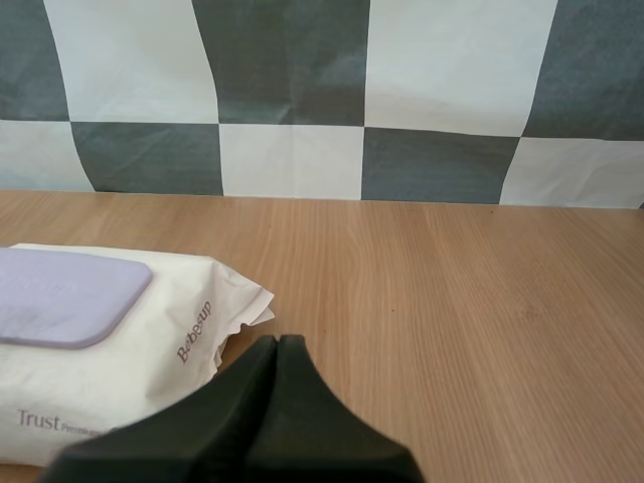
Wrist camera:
how far is pixel column 602, row 343 from pixel column 564, row 251 in real life
Answer in a sentence.

The actual distance between pixel column 564, row 251 and pixel column 602, row 343 is close to 4.6 inches.

i need the depth for pixel column 116, row 407
Answer in a sentence.

In camera coordinates, pixel column 116, row 407 has a depth of 6.5 inches.

What distance is pixel column 602, row 343 from the camera at? Tell me briefly.

The camera depth at pixel column 602, row 343 is 10.9 inches.

Estimate how far from the lens pixel column 564, row 251 is. Tell me briefly.

Pixel column 564, row 251 is at a depth of 14.5 inches.

Is it more than 28 inches from the camera to pixel column 443, row 224?

No.

